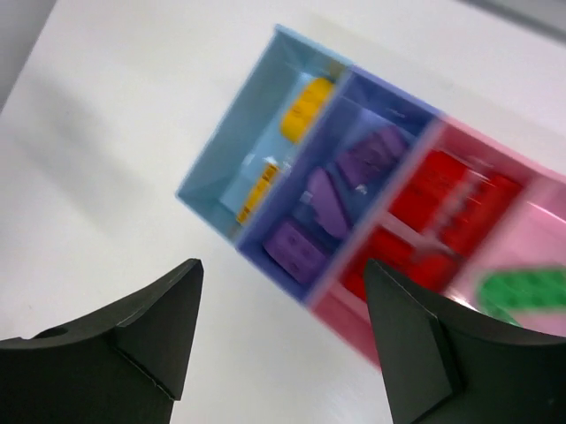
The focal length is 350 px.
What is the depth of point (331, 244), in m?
0.32
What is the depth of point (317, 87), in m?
0.30
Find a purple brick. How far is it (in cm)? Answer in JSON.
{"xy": [299, 256], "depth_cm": 29.5}
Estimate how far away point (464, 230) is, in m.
0.26
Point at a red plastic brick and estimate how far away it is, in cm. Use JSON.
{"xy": [440, 171], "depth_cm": 26.6}
